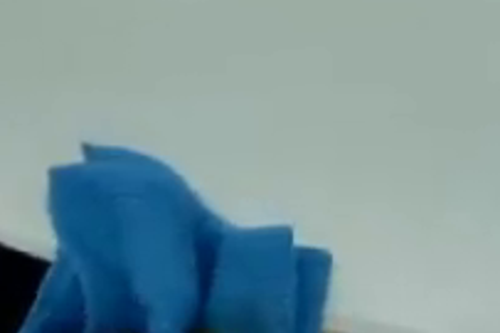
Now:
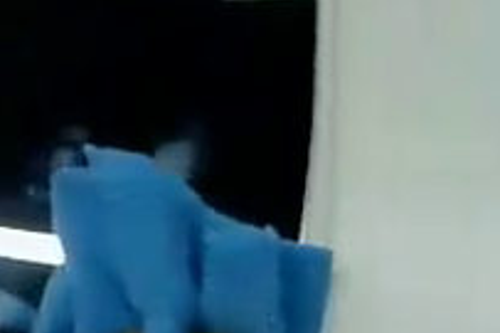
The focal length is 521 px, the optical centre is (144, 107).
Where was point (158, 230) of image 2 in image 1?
moved
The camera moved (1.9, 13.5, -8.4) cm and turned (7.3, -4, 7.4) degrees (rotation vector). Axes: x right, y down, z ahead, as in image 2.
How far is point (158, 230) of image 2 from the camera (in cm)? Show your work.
In image 1: it moved, so can't triangulate
Depth: about 12.1 cm
